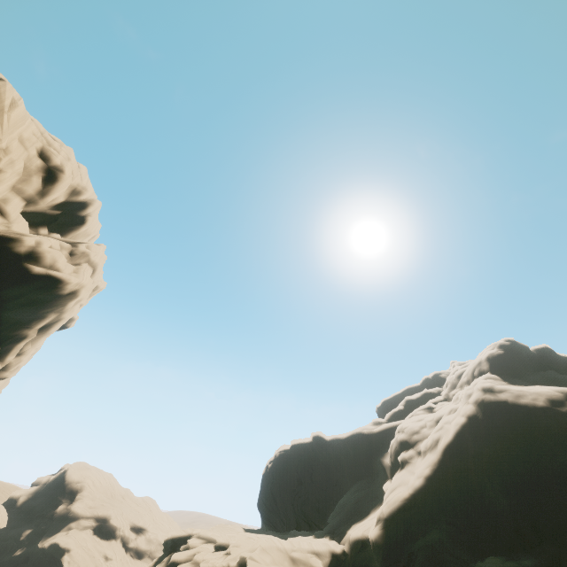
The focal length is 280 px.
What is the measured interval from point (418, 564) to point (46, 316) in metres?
37.3

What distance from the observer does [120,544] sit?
65.8 m

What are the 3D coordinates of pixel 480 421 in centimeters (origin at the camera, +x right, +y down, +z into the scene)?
(1843, 1288, 2650)

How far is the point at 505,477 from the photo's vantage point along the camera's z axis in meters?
22.4

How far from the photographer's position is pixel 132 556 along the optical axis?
66.8 meters

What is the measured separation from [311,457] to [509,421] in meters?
28.3

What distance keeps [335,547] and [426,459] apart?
451 inches

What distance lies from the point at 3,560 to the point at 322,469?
7342cm

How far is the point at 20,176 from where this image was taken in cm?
2266

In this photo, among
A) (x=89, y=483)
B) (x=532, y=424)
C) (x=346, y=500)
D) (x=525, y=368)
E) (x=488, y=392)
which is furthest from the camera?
(x=89, y=483)

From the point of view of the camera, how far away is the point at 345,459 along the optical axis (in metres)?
40.8

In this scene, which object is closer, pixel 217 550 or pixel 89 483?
pixel 217 550

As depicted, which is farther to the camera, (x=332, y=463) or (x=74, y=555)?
(x=74, y=555)

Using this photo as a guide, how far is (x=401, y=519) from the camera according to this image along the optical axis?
75.8 feet

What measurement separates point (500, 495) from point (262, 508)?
117 feet

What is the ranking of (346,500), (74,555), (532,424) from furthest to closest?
(74,555) → (346,500) → (532,424)

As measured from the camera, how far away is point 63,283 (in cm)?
2541

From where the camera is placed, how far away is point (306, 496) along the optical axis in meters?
40.6

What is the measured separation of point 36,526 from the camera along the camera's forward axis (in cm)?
6631

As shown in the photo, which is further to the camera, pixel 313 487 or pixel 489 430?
pixel 313 487

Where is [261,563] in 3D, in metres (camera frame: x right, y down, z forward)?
(-1.57, 20.34, 20.56)

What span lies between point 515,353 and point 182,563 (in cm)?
4642

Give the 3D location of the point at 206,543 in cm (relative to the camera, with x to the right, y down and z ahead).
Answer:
(-786, 2668, 2909)
